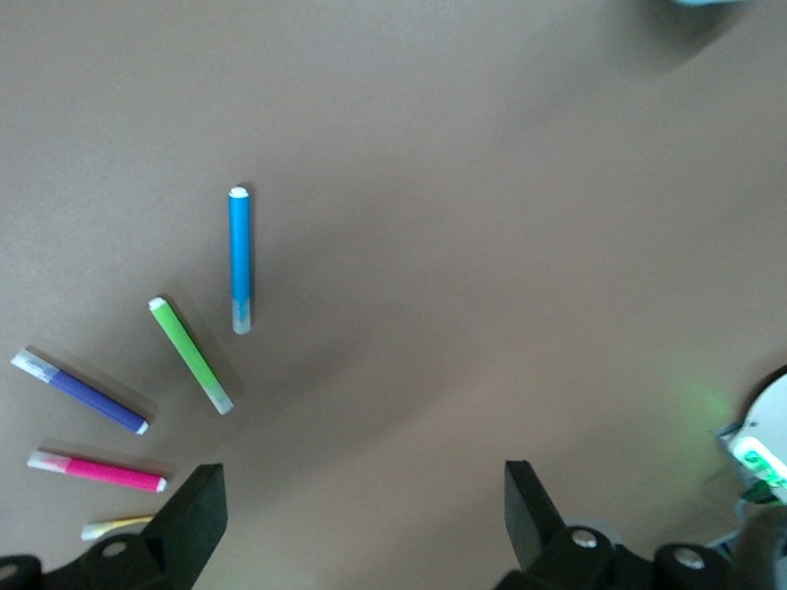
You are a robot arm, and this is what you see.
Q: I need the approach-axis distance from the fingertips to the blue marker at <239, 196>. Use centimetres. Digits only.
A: 23.0
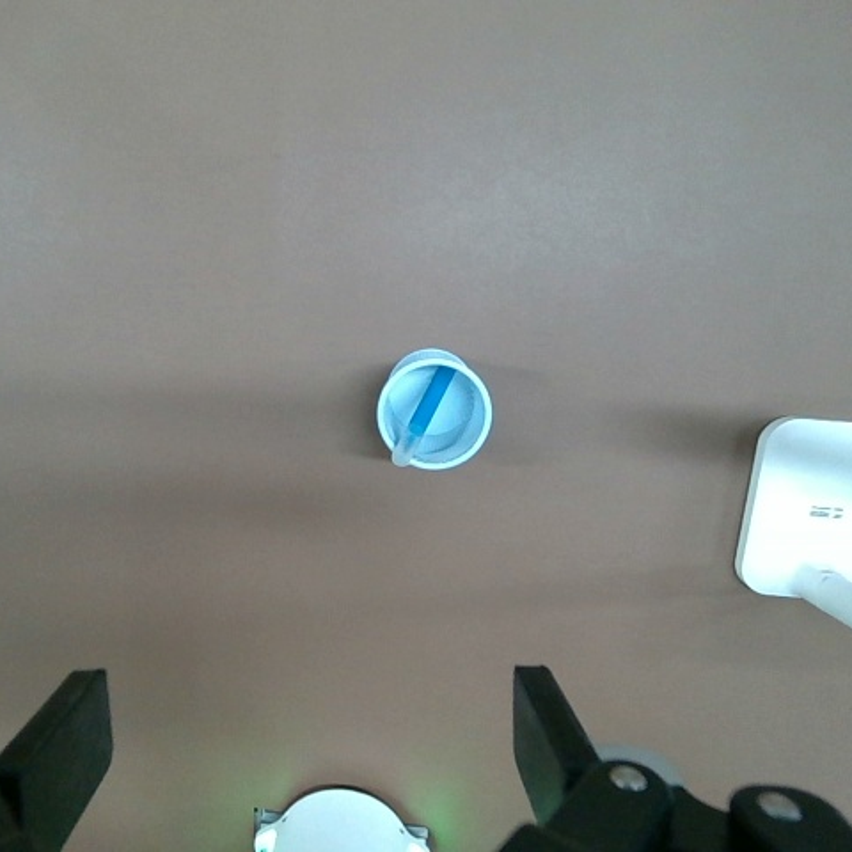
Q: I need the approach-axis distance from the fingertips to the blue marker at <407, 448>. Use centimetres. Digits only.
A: 40.6
